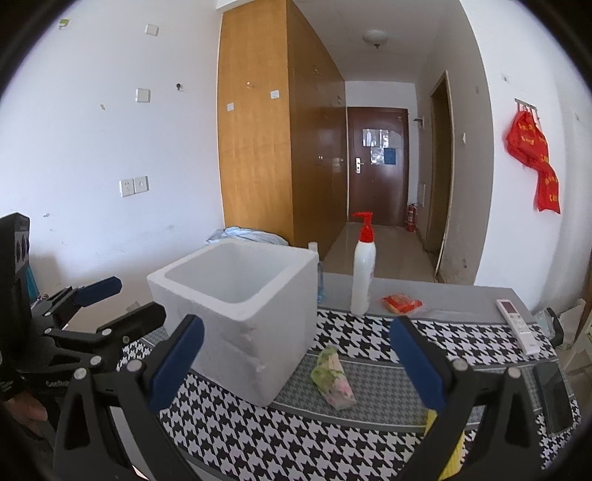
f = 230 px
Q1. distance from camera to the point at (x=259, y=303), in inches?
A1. 8.1 in

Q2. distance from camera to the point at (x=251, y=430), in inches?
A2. 8.3 in

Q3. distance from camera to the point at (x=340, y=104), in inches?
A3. 107.8 in

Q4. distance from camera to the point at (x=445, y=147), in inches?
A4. 78.7 in

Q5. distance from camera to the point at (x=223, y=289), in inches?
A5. 14.7 in

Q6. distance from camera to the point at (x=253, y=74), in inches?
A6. 47.5 in

